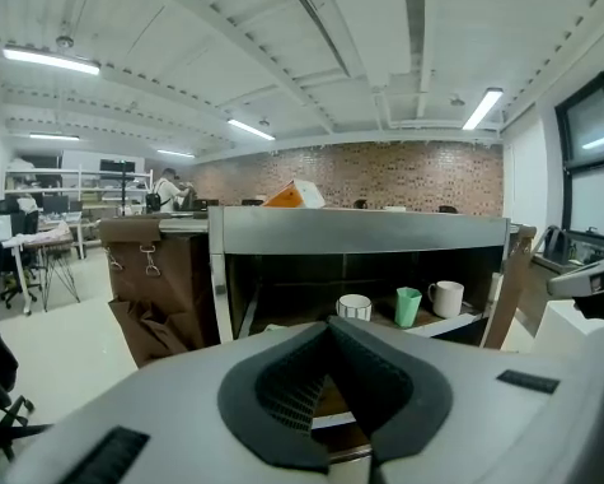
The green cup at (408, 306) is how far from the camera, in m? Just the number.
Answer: 0.44
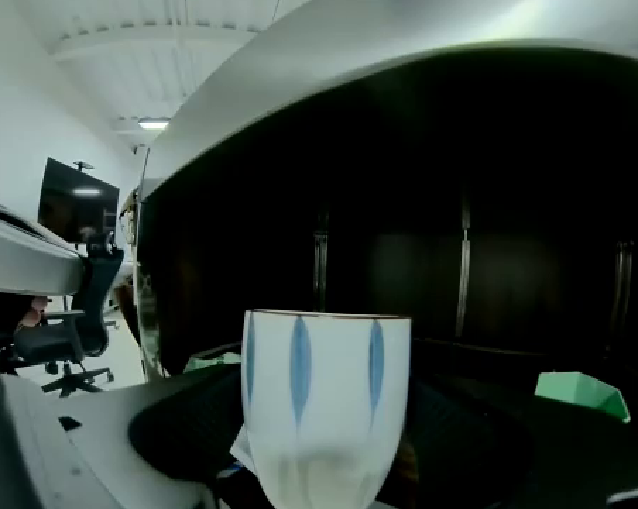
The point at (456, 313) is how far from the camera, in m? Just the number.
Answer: 0.40
